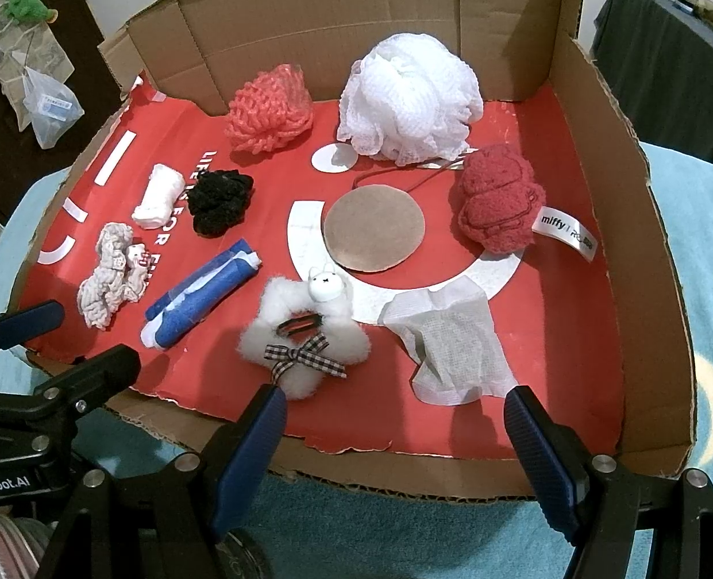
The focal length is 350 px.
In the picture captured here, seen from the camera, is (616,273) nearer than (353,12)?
Yes

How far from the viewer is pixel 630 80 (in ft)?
1.88

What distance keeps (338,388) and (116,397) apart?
11.6cm

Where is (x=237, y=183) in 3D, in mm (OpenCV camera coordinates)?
(-72, -63, 199)

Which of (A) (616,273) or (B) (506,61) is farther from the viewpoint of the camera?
(B) (506,61)

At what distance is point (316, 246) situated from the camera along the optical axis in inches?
7.61

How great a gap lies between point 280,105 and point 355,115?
0.181 ft

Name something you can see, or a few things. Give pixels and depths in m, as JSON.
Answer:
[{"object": "white fluffy star", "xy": [304, 334], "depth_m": 0.159}, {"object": "white gauze sheet", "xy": [450, 342], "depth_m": 0.138}]

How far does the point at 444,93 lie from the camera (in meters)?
0.17

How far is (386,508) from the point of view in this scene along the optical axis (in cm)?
13.0

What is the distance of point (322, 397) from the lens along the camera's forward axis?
0.501 ft

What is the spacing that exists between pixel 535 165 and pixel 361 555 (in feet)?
0.77

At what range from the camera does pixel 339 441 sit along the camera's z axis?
139mm

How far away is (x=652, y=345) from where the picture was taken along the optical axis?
0.281 ft

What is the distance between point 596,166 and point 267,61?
24.9 centimetres

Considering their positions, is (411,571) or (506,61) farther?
(506,61)

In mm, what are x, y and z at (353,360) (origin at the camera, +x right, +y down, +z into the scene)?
(-1, 31, 151)

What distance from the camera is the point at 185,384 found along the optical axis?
164 millimetres
